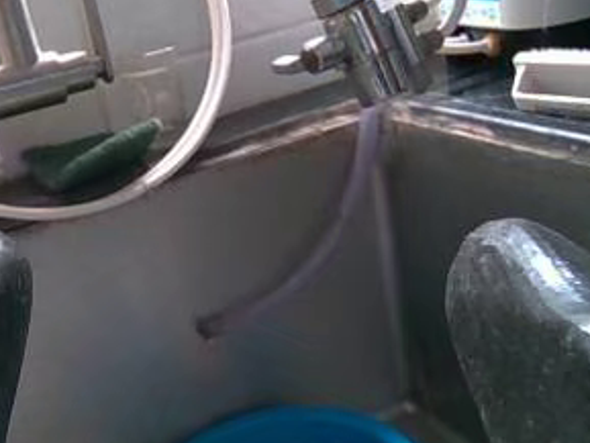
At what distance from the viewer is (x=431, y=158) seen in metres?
0.462

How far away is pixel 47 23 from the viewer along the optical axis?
444 mm

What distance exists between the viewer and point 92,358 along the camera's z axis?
46.0 centimetres

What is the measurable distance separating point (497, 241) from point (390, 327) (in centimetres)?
45.4

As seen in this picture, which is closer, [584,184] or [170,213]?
[584,184]

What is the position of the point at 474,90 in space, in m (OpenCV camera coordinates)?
(0.098, -0.072, 0.464)

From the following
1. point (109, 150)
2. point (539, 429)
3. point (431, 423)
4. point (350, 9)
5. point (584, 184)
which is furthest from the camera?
point (431, 423)

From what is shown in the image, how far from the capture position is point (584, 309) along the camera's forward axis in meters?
0.080

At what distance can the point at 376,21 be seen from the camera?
12.96 inches

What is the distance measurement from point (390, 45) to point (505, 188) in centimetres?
11.8

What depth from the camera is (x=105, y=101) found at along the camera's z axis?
0.462m

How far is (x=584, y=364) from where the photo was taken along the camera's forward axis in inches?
2.94

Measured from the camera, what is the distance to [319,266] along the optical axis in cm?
51.6

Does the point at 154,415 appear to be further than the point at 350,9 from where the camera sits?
Yes

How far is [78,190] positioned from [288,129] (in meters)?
0.137

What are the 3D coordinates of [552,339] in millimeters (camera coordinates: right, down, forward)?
(24, 11, 80)

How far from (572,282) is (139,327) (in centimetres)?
40.8

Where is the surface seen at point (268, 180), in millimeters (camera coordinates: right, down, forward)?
(-17, -24, 490)

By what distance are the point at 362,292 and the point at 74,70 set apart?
0.233m

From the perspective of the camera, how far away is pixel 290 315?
517 millimetres

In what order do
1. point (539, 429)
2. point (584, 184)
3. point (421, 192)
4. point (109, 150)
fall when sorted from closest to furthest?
point (539, 429) → point (584, 184) → point (109, 150) → point (421, 192)

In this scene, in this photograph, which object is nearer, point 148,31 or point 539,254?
point 539,254

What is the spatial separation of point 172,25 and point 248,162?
95 millimetres
